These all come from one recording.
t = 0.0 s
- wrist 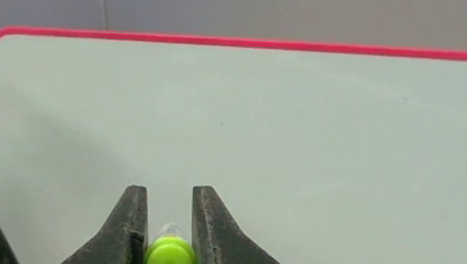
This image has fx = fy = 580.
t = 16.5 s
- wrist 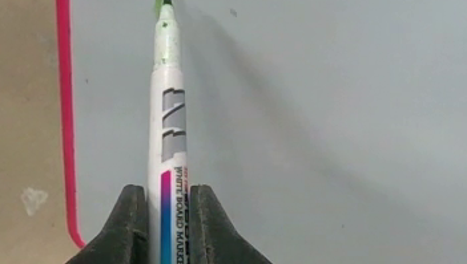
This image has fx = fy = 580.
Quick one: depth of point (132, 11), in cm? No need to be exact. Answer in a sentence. Point (132, 11) appears at a camera distance of 22 centimetres.
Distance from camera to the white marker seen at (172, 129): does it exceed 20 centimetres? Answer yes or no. no
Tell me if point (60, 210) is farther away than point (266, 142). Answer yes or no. yes
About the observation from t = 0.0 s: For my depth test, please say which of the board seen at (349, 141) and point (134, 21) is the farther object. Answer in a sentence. Of the board seen at (349, 141) and point (134, 21), the camera is farther from point (134, 21).
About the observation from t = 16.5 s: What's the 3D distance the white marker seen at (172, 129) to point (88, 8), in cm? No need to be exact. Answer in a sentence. The white marker seen at (172, 129) and point (88, 8) are 9 centimetres apart.
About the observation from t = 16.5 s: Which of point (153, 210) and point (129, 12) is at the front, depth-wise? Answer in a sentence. Looking at point (153, 210) and point (129, 12), what sits nearer the lens is point (153, 210).
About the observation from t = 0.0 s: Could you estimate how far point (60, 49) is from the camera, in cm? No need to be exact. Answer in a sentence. The scene depth at point (60, 49) is 43 centimetres.
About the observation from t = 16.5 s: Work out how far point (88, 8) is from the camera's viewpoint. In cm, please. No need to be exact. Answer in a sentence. From the lens, point (88, 8) is about 22 centimetres away.
